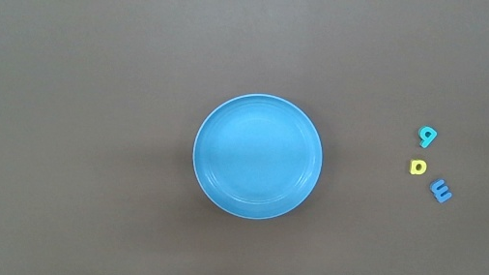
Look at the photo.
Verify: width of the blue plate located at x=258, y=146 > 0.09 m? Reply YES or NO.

YES.

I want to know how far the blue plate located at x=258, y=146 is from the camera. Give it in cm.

Looks like 59.1 cm.

